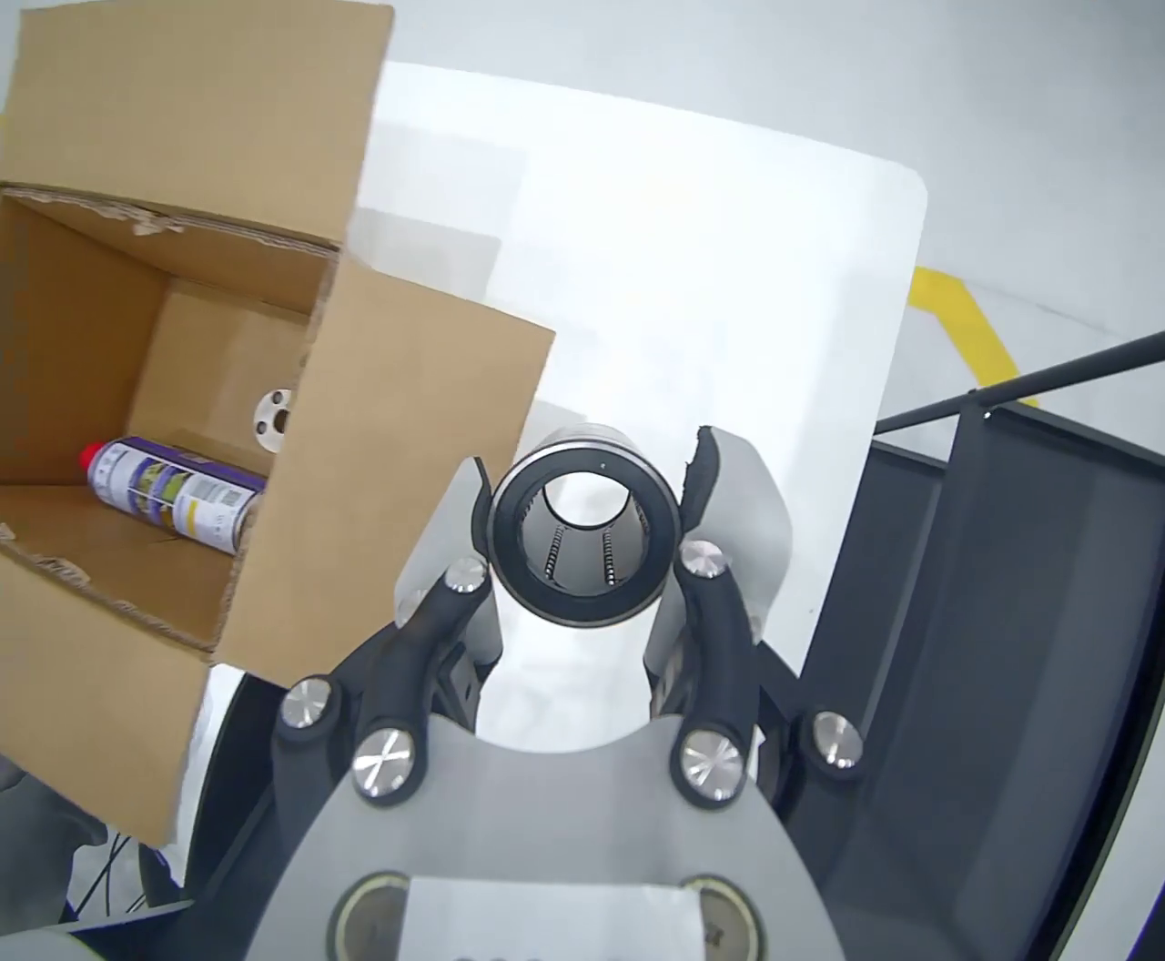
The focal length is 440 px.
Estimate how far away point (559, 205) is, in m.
0.38
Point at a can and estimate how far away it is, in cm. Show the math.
Location: (176, 492)
Endpoints: (156, 526), (182, 456)
Size in the image = √((182 - 156)² + (526 - 456)²) = 75 px
Real size ≈ 5.8 cm
Depth = focal length · real size / size in the image = 440 · 5.8 / 75 = 34.0 cm
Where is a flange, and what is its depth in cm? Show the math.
Location: (271, 420)
Endpoints: (264, 449), (276, 390)
Size in the image = √((276 - 264)² + (449 - 390)²) = 60 px
Real size ≈ 5.2 cm
Depth = focal length · real size / size in the image = 440 · 5.2 / 60 = 38.1 cm
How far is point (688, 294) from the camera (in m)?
0.36
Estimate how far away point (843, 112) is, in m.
1.02
